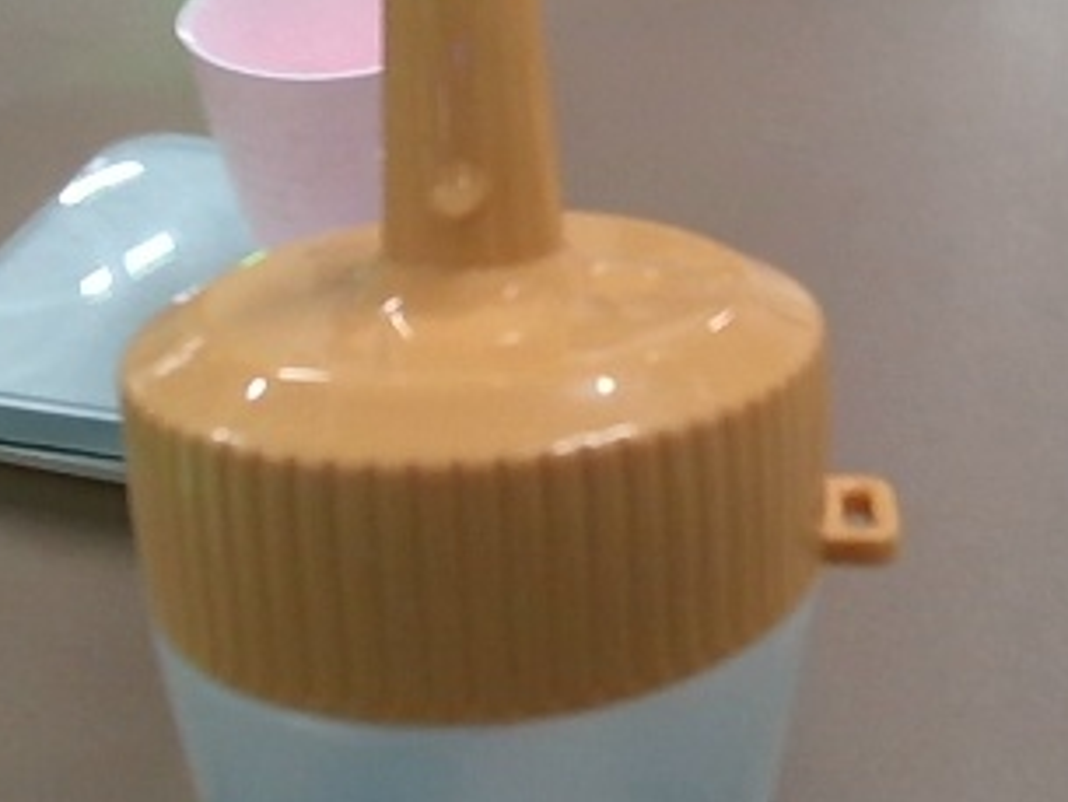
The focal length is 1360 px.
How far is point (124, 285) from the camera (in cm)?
40.9
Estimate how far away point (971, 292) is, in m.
0.459
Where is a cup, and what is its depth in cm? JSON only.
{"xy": [285, 33], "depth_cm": 38.5}
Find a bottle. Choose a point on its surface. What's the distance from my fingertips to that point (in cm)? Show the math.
Where the fingertips would meet: at (549, 776), depth ≈ 16.4 cm
Bottle: at (495, 513), depth ≈ 7.6 cm
Forward = object depth - fingertip depth = 7.6 - 16.4 = -8.8 cm
Right of the fingertips ≈ 0.3 cm
Down from the fingertips ≈ -4.7 cm
Distance = sqrt(forward^2 + right^2 + down^2) = sqrt((-8.8)^2 + 0.3^2 + (-4.7)^2) = 10.0 cm
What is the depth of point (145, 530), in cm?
8.7
